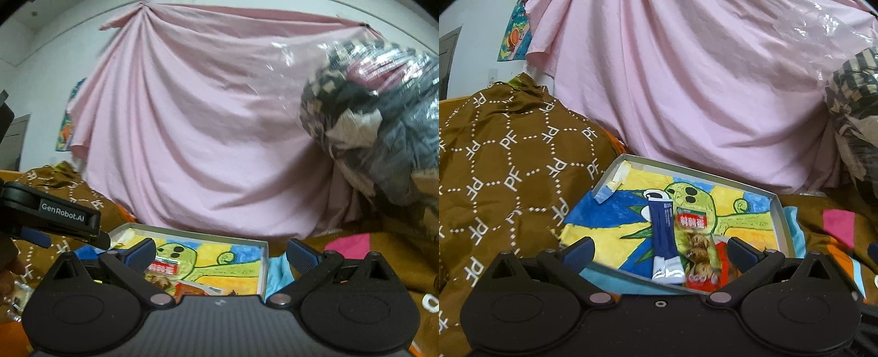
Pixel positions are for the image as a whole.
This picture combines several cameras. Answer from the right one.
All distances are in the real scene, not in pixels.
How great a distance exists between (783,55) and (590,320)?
624mm

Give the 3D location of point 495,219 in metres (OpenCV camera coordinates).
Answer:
(-0.233, 0.041, 0.217)

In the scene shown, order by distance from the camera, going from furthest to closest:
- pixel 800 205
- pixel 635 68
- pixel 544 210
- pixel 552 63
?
pixel 552 63
pixel 635 68
pixel 800 205
pixel 544 210

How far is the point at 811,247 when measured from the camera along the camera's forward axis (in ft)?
0.997

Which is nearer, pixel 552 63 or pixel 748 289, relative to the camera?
pixel 748 289

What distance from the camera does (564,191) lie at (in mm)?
268

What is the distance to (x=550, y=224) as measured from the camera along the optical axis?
24.3 centimetres

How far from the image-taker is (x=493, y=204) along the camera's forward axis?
224mm

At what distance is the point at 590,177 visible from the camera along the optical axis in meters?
0.321

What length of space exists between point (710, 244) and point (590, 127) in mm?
295

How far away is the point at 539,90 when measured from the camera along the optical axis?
368mm

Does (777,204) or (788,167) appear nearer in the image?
(777,204)

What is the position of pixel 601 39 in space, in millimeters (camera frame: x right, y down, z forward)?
(-141, -352, 374)

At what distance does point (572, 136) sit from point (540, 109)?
0.335ft

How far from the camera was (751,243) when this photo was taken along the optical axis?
33.0 centimetres

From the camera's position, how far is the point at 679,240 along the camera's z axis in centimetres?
30.0

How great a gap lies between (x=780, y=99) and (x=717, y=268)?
0.453 meters
